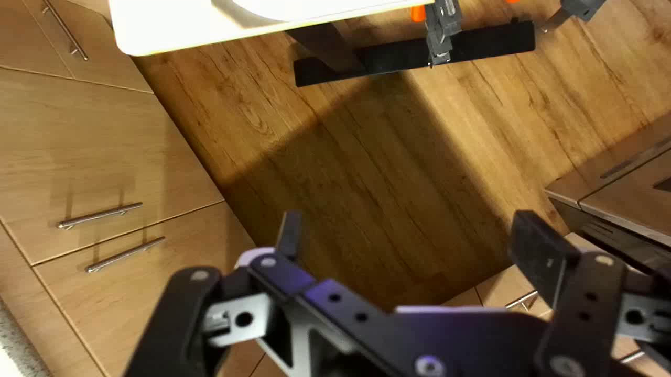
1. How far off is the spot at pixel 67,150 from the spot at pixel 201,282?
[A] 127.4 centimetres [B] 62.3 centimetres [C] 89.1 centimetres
C
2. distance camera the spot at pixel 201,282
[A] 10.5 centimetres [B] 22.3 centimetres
A
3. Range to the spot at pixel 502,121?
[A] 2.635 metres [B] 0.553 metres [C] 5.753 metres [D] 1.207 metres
D
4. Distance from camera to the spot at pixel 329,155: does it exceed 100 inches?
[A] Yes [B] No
B
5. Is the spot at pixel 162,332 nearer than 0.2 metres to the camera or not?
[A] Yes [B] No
A
